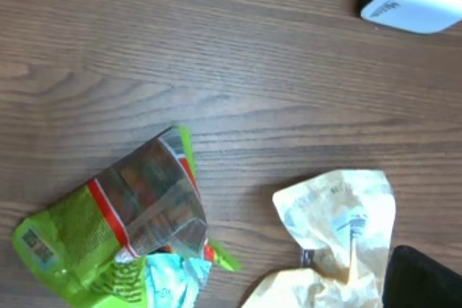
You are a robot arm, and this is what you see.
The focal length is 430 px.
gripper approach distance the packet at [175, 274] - 7.1 in
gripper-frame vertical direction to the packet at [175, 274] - down
